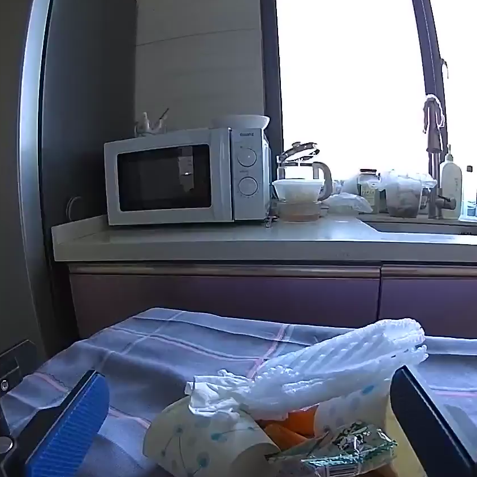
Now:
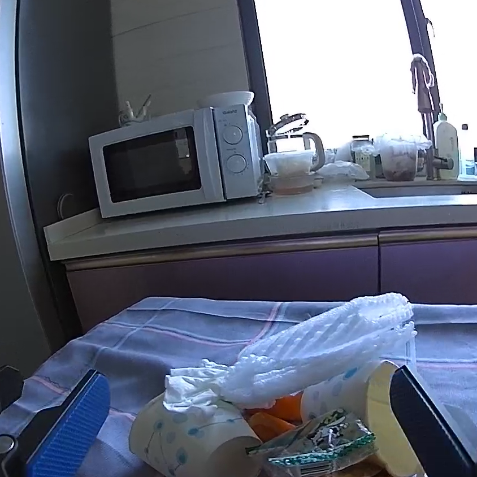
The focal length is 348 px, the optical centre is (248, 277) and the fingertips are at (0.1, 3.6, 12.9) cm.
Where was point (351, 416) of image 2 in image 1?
[371, 427]
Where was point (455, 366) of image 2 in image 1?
[454, 394]
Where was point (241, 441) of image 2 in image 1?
[261, 447]
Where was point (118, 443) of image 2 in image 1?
[129, 446]
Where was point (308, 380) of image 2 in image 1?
[331, 393]
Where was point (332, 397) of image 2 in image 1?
[350, 411]
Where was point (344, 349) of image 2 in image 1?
[365, 366]
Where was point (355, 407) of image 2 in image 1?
[374, 419]
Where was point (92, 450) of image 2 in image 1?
[98, 451]
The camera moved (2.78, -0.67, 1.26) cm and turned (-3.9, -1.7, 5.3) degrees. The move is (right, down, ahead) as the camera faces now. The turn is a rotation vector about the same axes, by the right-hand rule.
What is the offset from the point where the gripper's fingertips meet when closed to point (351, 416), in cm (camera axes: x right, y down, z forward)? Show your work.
In image 1: (371, 427)
Lens distortion: too large to triangulate
Depth ≈ 16.0 cm
Right of the camera ≈ 5.2 cm
Down from the camera ≈ 7.0 cm
From the fingertips = (right, down, depth) − fingertips = (5.2, 7.0, 16.0) − (0.1, 3.6, 12.9) = (5.1, 3.4, 3.1) cm
Is that point where the fingertips would close? no
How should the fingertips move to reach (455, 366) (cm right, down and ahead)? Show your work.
In image 1: (454, 394)
Lens distortion: too large to triangulate
Depth ≈ 27.9 cm
Right of the camera ≈ 19.7 cm
Down from the camera ≈ 8.5 cm
From the fingertips = (right, down, depth) − fingertips = (19.7, 8.5, 27.9) − (0.1, 3.6, 12.9) = (19.6, 4.9, 15.0) cm
Is that point where the fingertips would close? no
